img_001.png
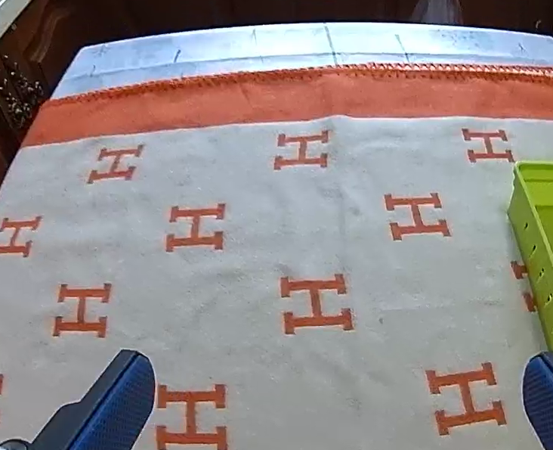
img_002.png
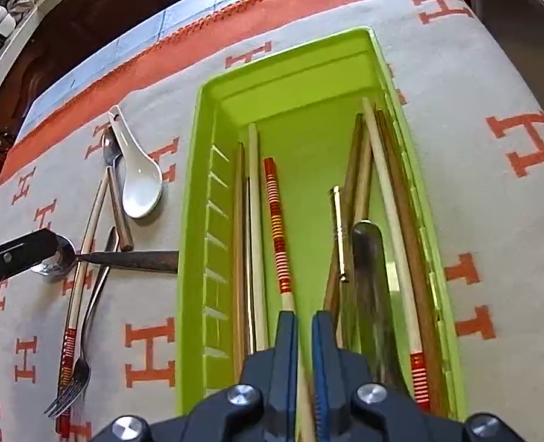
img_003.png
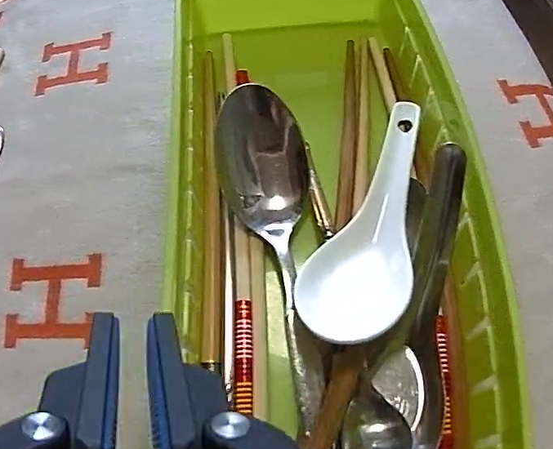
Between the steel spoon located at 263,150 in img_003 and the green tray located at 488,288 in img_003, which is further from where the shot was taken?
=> The steel spoon.
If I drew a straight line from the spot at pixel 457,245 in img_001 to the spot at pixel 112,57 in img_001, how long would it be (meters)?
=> 0.47 m.
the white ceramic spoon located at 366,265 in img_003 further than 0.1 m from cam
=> Yes.
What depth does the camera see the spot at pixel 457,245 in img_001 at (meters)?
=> 0.33 m.
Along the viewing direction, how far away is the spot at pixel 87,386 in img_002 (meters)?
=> 0.23 m.
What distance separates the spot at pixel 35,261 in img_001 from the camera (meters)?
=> 0.36 m.
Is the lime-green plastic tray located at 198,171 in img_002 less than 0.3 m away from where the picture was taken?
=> Yes.
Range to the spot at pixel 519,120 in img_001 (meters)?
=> 0.42 m.
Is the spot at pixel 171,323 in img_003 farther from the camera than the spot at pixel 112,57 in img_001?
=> No.
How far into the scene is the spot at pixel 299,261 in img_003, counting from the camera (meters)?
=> 0.21 m.
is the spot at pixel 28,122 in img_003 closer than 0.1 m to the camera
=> No.
